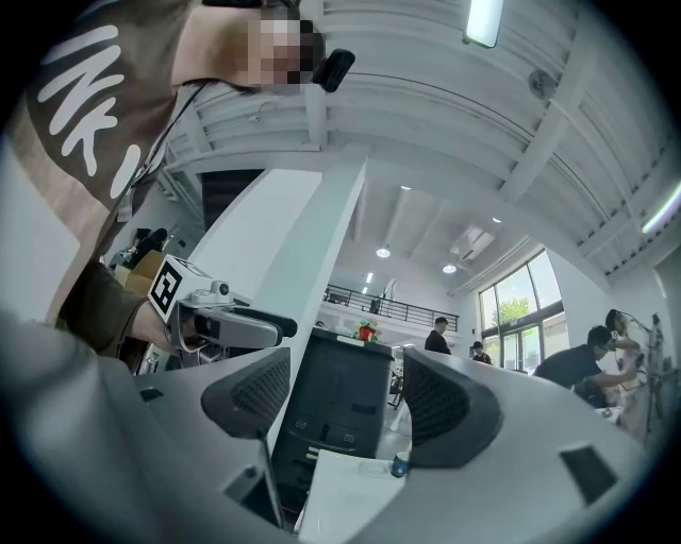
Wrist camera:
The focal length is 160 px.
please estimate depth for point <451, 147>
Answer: ~1.034m
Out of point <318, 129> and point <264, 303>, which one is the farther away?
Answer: Point <318, 129>
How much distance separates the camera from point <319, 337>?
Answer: ~0.720m
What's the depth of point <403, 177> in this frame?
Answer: ~1.227m
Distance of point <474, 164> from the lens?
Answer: ~1.064m
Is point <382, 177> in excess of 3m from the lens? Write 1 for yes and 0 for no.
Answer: 0
